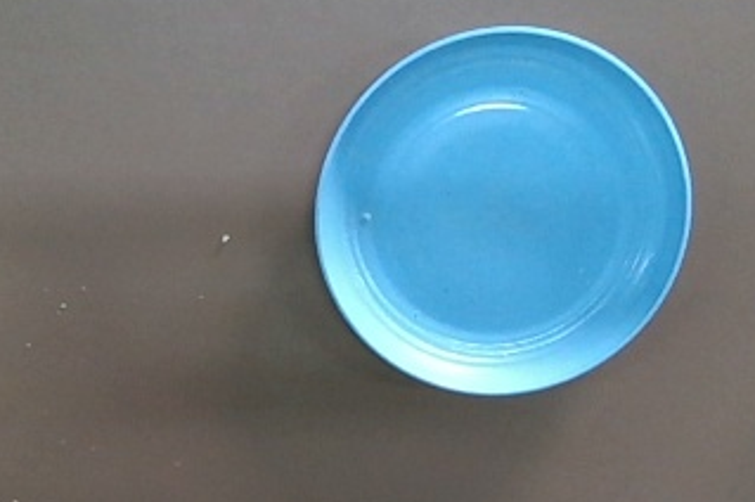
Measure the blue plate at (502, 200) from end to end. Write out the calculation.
True size ≈ 19.6 cm
Edge pixels: (318, 211), (689, 211)
Apparent size = 689 - 318 = 371 px
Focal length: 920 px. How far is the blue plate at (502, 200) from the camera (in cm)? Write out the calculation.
Depth = focal length · true size / apparent size = 920 · 19.6 / 371 = 48.6 cm
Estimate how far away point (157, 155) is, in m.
0.508
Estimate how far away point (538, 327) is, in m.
0.518
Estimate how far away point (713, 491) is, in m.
0.554
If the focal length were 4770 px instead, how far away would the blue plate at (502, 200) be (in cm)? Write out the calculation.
Depth = focal length · true size / apparent size = 4770 · 19.6 / 371 = 252.0 cm
